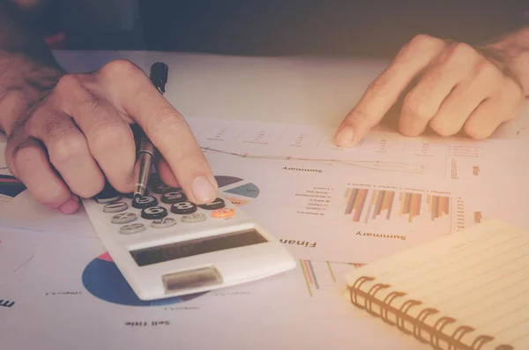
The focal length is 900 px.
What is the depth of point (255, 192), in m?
0.600
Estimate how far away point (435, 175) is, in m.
0.628
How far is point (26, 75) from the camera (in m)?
0.739
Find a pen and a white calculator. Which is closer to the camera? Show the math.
Pen: at (145, 141), depth: about 58.8 cm
White calculator: at (182, 242), depth: about 51.4 cm
Comparison: 51.4 < 58.8
Closer to the camera: white calculator
